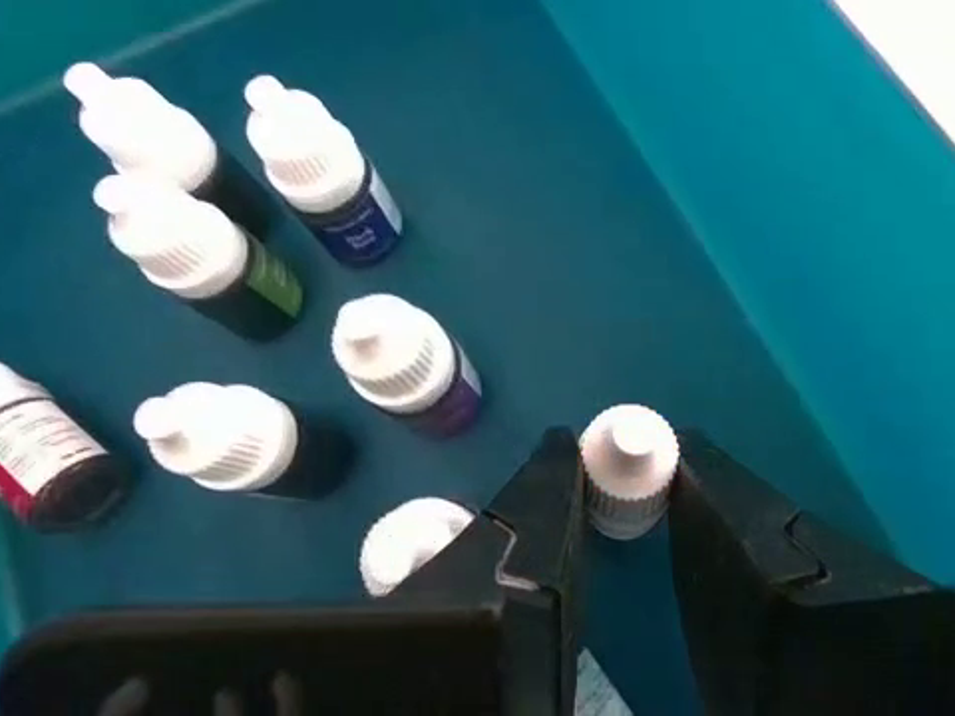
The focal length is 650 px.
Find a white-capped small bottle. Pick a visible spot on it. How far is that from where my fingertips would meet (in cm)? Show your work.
Where the fingertips would meet: at (634, 466), depth: about 10.9 cm
White-capped small bottle: at (402, 360), depth: about 10.2 cm
Forward = object depth - fingertip depth = 10.2 - 10.9 = -0.7 cm
Right of the fingertips: about -3.7 cm
Down from the fingertips: about -1.8 cm
Straight-line distance = sqrt(forward^2 + right^2 + down^2) = sqrt((-0.7)^2 + (-3.7)^2 + (-1.8)^2) = 4.2 cm
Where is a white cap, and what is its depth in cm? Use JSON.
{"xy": [627, 438], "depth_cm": 9.4}
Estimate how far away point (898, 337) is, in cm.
10.8
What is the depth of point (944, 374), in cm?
10.1
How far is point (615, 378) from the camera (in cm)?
13.9
